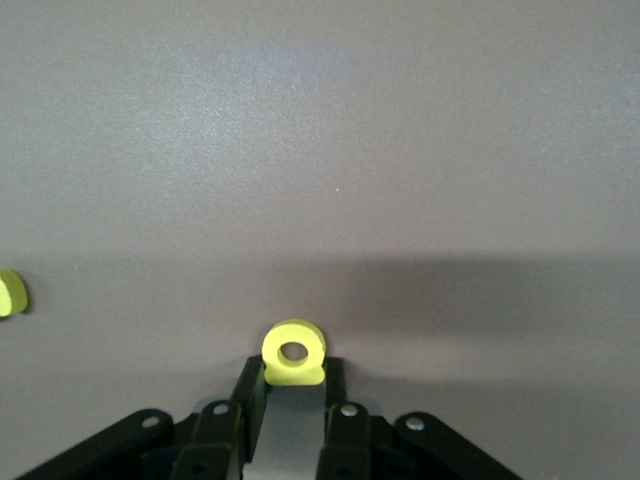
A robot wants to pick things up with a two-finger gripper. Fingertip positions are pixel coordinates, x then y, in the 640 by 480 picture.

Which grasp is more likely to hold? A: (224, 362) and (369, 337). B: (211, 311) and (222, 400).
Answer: A

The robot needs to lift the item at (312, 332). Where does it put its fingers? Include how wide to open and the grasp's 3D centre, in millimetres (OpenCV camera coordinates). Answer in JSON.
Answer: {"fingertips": [[240, 327], [348, 370]], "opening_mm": 47, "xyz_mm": [-11, 44, 157]}

